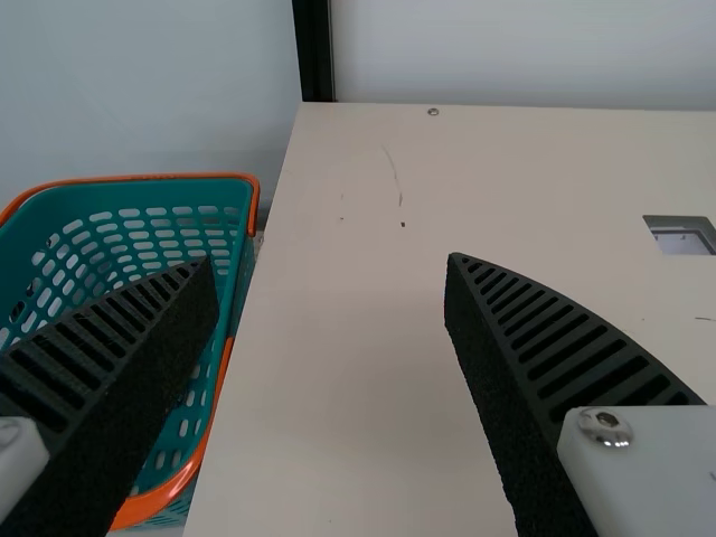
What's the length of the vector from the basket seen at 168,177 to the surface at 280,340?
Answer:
33.0 cm
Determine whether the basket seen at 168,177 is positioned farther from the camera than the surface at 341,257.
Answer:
Yep
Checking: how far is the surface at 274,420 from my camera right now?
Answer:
28.8 cm
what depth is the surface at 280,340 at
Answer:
32.6 cm
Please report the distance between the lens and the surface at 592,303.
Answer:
34.8 cm
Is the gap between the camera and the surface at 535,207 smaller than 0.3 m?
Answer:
Nope
